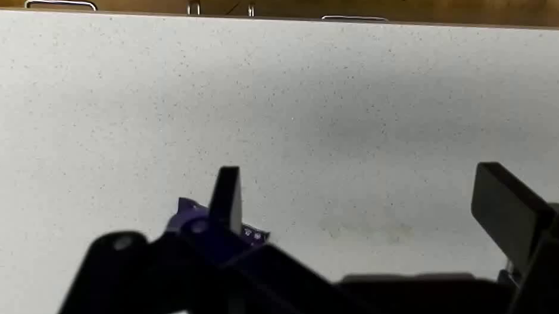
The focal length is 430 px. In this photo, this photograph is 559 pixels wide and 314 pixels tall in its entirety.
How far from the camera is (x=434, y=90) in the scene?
558 mm

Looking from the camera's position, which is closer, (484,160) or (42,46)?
(42,46)

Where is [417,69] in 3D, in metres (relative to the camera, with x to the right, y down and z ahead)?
(0.174, -0.111, 0.547)

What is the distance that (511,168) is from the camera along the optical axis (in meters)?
0.61

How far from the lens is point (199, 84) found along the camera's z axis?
55.1cm

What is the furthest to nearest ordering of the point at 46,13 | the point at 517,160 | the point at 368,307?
the point at 517,160, the point at 46,13, the point at 368,307

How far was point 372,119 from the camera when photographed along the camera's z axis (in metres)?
0.57

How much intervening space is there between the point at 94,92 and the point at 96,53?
52mm

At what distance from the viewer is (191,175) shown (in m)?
0.60

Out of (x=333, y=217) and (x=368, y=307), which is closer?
(x=368, y=307)

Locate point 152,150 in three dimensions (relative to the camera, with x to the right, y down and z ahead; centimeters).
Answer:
(-17.2, -1.0, 58.8)

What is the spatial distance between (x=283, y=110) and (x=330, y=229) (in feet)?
0.64

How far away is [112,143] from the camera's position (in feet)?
1.91

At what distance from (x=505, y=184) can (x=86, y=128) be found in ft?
1.80

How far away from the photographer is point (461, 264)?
0.67 m

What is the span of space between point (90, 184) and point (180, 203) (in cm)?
12.8

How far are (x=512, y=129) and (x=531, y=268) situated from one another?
1.846 feet

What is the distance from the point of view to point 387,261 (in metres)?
0.67

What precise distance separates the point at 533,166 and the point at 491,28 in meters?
0.21

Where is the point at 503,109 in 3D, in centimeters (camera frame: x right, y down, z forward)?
(29.4, -6.2, 57.1)

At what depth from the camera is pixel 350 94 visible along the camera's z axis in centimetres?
55.8

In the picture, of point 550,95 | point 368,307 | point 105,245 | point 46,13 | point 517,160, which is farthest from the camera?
point 517,160

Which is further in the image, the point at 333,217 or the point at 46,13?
the point at 333,217
